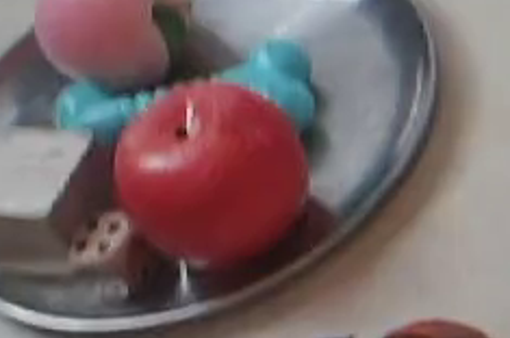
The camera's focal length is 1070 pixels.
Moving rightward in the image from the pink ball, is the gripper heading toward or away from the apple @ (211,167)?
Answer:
toward
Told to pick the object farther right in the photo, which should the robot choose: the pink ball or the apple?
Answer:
the apple
